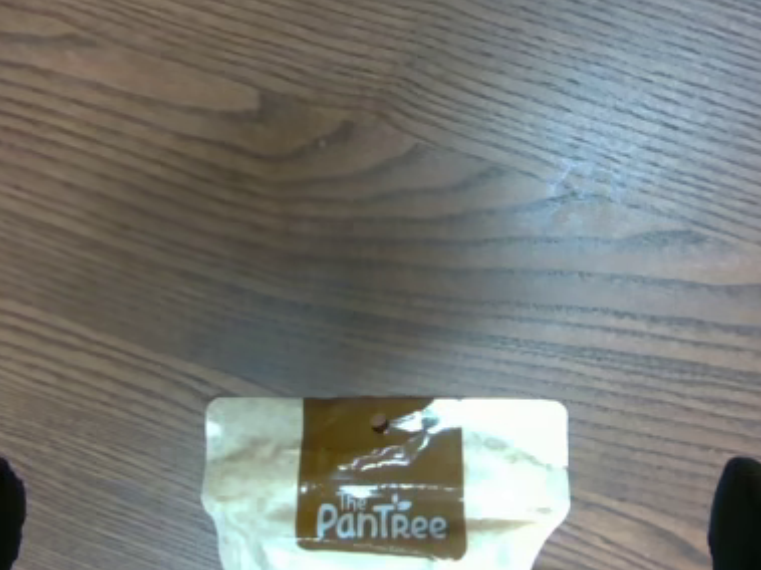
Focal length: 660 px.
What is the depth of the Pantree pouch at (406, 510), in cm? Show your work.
True size ≈ 15.4 cm
Edges: (207, 510), (567, 510)
Apparent size = 567 − 207 = 360 px
Depth = focal length × true size ÷ apparent size = 660 × 15.4 ÷ 360 = 28.2 cm
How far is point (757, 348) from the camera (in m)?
0.266
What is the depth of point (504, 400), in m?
0.280
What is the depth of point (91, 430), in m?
0.303
